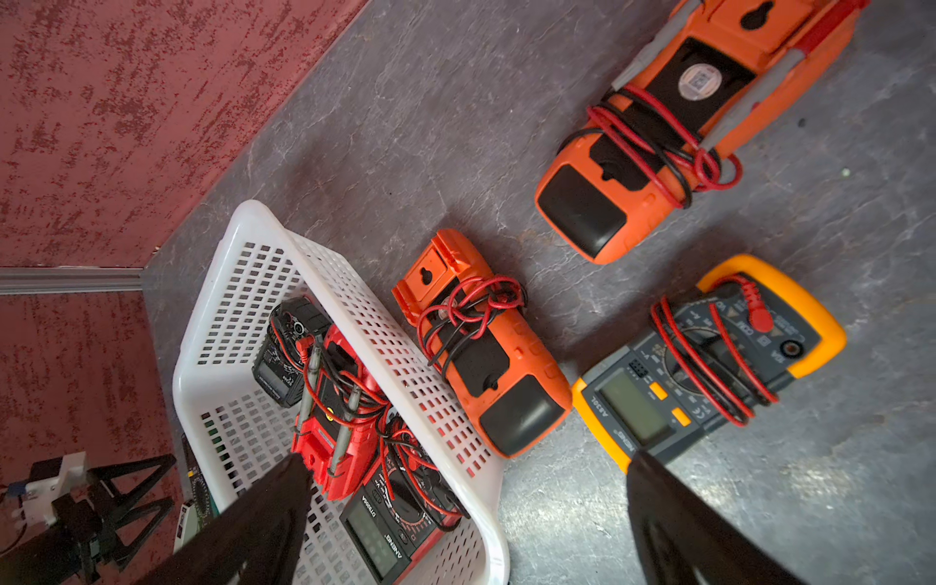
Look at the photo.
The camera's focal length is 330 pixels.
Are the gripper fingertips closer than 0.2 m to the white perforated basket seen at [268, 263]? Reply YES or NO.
NO
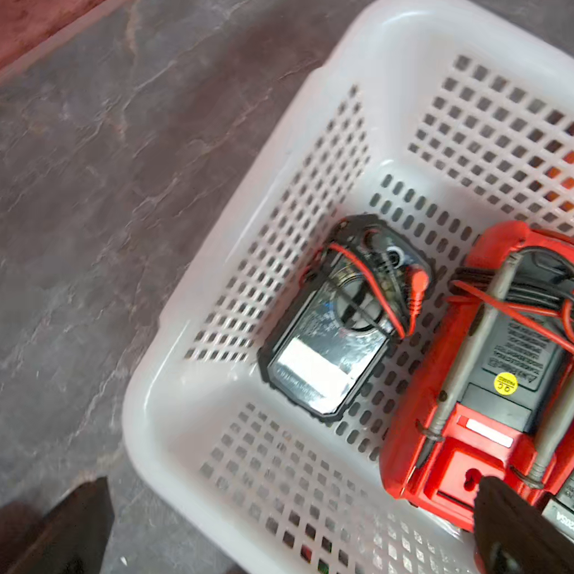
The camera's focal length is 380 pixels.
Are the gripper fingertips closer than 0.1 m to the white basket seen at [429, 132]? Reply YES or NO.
NO
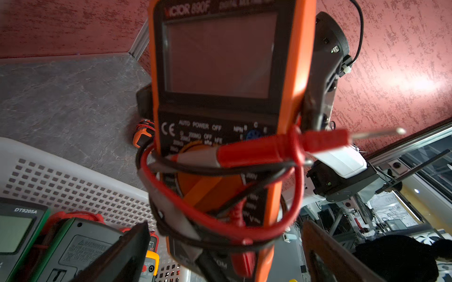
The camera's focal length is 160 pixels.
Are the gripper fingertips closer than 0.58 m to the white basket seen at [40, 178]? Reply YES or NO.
YES
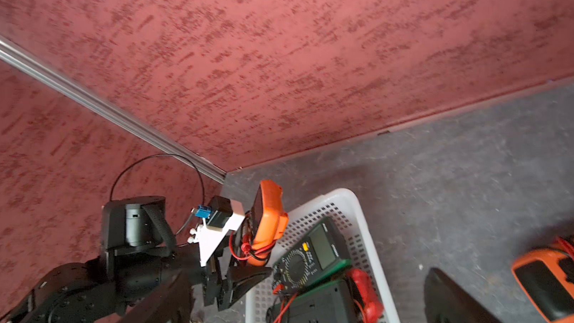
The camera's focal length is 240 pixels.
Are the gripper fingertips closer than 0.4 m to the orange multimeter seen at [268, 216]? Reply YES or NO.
YES
